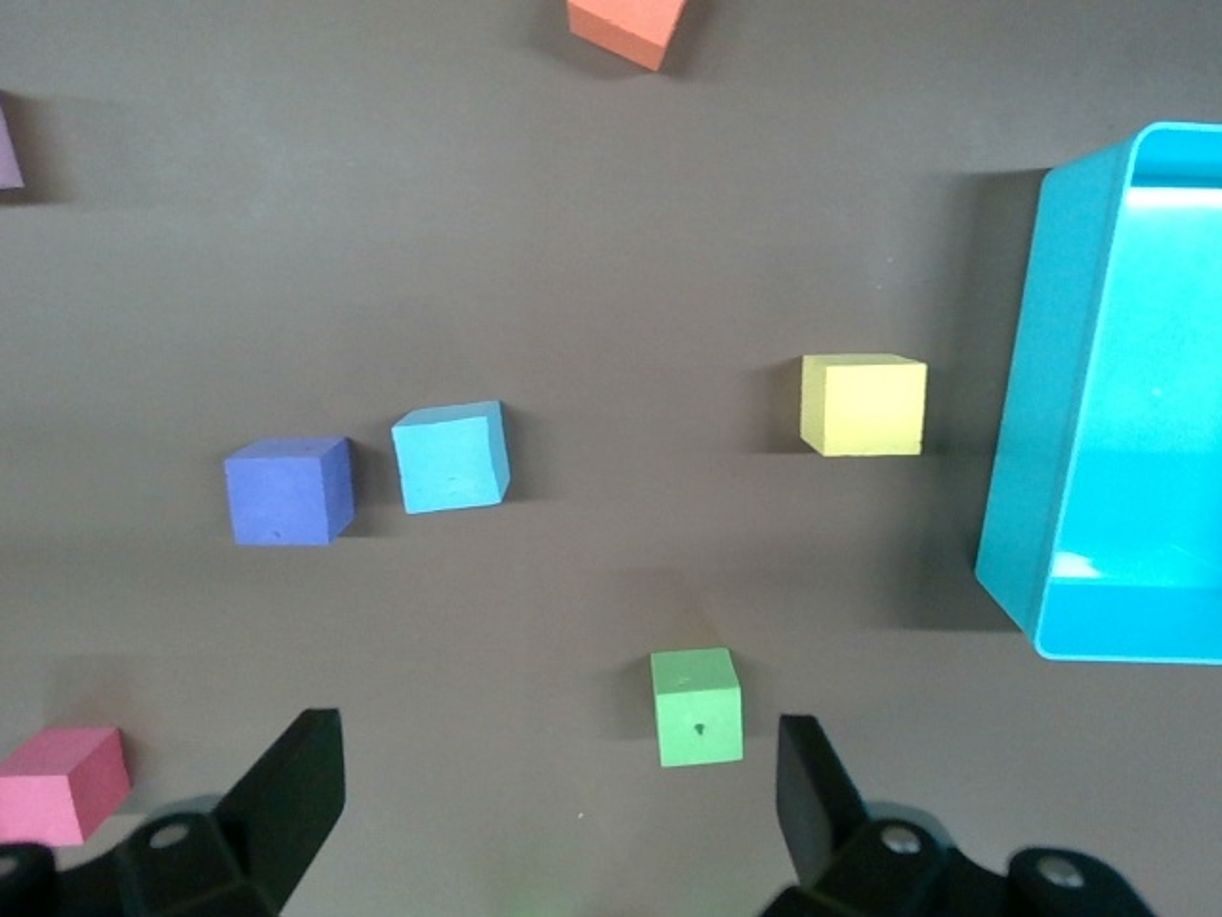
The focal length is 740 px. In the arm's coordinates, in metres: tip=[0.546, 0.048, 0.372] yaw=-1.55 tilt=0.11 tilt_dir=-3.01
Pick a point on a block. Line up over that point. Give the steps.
Block: pixel (291, 486)
Spot straight below the gripper: (589, 428)
Error right in the picture ~ -0.194 m
Error up in the picture ~ -0.025 m
Picture right, in the arm's axes = (cos(yaw), sin(yaw)) = (cos(-1.55), sin(-1.55)) = (0.021, -1.000)
Picture up, in the arm's axes = (-sin(yaw), cos(yaw)) = (1.000, 0.021)
Move = error right * picture right + error up * picture up = -0.194 * (0.021, -1.000) + (-0.025) * (1.000, 0.021) = (-0.029, 0.193) m
Target = tip + move = (0.546, 0.048) + (-0.029, 0.193) = (0.517, 0.241) m
Distance to move = sqrt((-0.029)**2 + 0.193**2) = 0.195 m
Lined up before moving (within 0.02 m)? 0.195 >= 0.02, so no
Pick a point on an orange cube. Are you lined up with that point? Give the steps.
Orange cube: pixel (634, 29)
Spot straight below the gripper: (589, 428)
Error right in the picture ~ 0.031 m
Error up in the picture ~ 0.243 m
Picture right, in the arm's axes = (cos(yaw), sin(yaw)) = (cos(-1.55), sin(-1.55)) = (0.021, -1.000)
Picture up, in the arm's axes = (-sin(yaw), cos(yaw)) = (1.000, 0.021)
Move = error right * picture right + error up * picture up = 0.031 * (0.021, -1.000) + 0.243 * (1.000, 0.021) = (0.244, -0.026) m
Target = tip + move = (0.546, 0.048) + (0.244, -0.026) = (0.790, 0.022) m
Distance to move = sqrt(0.244**2 + (-0.026)**2) = 0.245 m
Lined up (within 0.02 m)? 0.245 >= 0.02, so no
